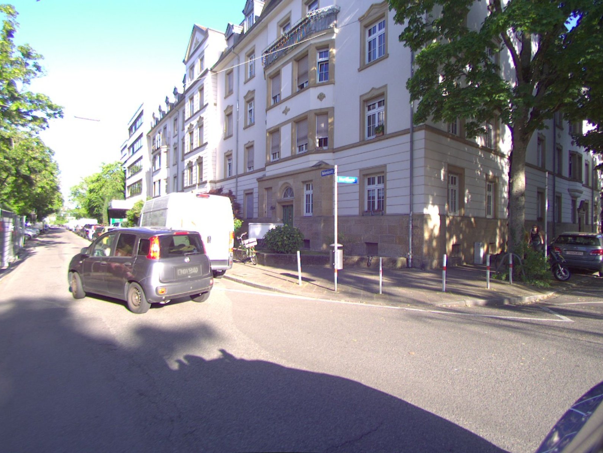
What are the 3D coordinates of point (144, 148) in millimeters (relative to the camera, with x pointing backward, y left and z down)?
(-52095, 22421, -10747)

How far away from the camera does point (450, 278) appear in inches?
448

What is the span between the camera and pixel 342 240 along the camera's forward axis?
51.8 ft

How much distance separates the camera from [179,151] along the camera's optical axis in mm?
39406

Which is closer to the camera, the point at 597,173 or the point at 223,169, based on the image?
the point at 223,169

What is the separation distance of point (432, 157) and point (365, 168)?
302 centimetres

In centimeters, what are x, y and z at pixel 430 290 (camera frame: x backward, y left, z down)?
(-954, -319, 152)

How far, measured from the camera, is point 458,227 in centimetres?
1552

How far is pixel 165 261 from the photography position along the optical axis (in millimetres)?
6465

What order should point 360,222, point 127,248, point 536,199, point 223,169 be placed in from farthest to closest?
point 223,169 > point 536,199 > point 360,222 > point 127,248

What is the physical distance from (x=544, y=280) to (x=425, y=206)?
13.8 ft

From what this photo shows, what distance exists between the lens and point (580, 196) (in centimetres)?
2977

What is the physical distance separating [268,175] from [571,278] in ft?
48.3

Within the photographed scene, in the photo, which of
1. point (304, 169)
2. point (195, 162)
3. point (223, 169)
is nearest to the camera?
point (304, 169)

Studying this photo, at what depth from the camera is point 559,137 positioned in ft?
84.2

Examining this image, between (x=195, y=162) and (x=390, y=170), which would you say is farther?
(x=195, y=162)

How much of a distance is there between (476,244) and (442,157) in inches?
173

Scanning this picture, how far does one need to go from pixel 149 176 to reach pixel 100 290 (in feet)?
160

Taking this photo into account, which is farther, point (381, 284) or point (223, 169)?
point (223, 169)

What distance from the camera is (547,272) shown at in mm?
11562

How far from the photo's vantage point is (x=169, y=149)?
1698 inches

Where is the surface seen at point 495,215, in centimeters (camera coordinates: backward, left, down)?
(-1876, -939, -53)

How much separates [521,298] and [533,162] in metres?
15.9
